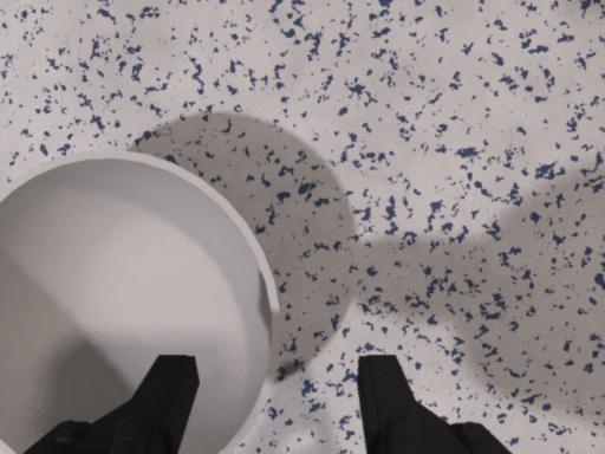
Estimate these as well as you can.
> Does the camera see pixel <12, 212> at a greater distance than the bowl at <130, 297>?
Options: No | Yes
No
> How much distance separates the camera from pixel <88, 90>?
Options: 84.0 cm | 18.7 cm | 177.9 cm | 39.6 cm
18.7 cm
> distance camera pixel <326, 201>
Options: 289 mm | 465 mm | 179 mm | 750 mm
179 mm
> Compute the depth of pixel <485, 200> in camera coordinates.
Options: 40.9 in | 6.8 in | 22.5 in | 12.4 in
6.8 in
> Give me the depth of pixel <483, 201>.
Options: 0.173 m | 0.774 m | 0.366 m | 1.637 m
0.173 m
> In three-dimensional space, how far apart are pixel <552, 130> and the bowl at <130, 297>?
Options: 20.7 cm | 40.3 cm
20.7 cm
